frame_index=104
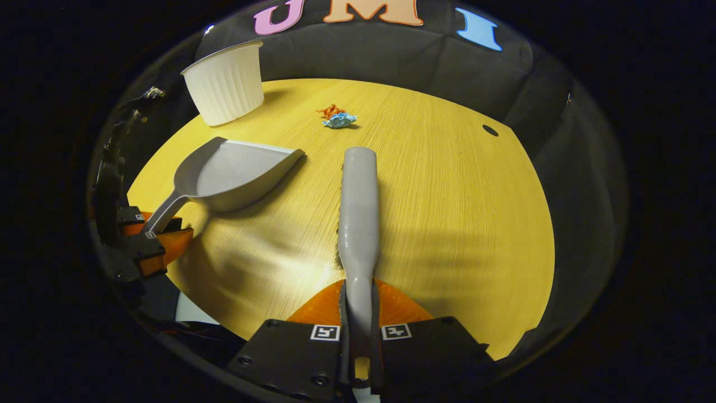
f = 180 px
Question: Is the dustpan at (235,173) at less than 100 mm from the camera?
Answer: No

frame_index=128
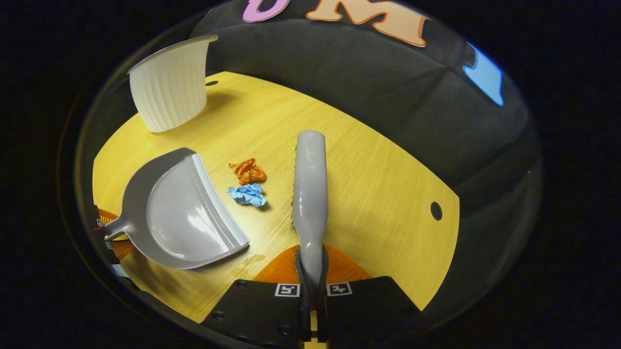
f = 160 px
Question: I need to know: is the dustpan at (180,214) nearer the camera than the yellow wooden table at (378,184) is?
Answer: Yes

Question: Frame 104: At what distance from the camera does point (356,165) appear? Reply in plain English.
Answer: Seen from the camera, point (356,165) lies at a depth of 158 mm.

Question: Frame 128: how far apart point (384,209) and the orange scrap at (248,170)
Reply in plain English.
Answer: The estimated distance from the orange scrap at (248,170) to point (384,209) is 221 mm.

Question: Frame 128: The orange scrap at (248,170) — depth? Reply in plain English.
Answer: From where the picture was taken, the orange scrap at (248,170) is about 207 mm away.

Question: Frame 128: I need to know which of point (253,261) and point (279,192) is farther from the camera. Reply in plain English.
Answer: Of point (253,261) and point (279,192), the more distant from the viewpoint is point (279,192).

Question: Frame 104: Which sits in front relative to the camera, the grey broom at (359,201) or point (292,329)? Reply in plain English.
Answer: Depth-wise, of the grey broom at (359,201) and point (292,329), the nearer is point (292,329).

